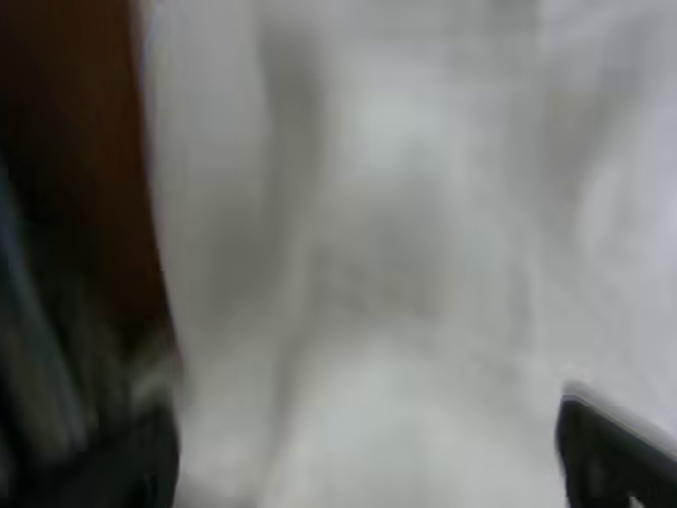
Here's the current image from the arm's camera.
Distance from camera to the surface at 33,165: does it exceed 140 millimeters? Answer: yes
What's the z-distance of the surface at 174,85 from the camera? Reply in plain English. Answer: Its depth is about 163 millimeters.
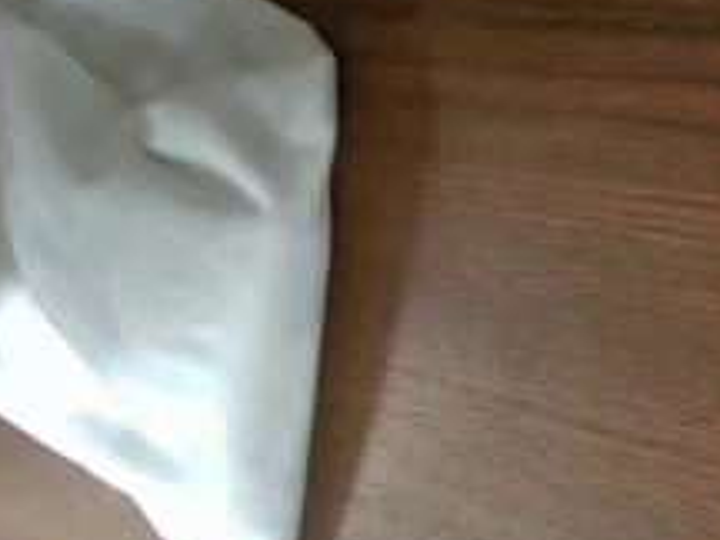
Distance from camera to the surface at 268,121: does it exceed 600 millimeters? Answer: no
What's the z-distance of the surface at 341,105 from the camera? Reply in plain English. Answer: Its depth is about 283 millimeters.
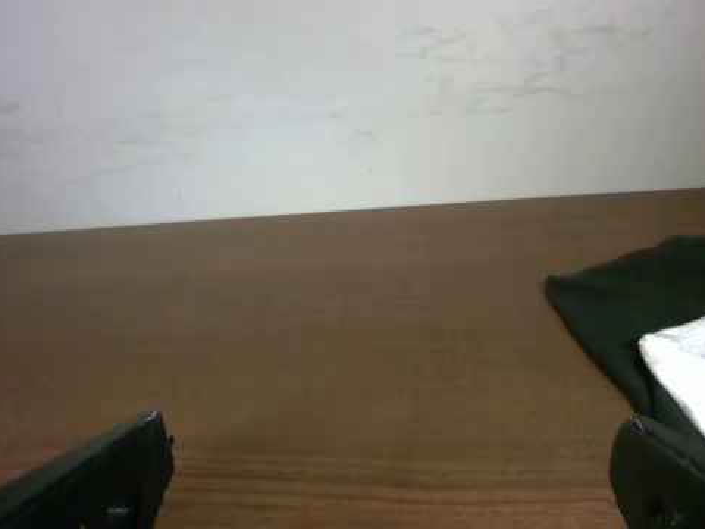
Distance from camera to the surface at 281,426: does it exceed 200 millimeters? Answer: yes
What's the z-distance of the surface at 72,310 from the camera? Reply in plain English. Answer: Its depth is about 506 millimeters.
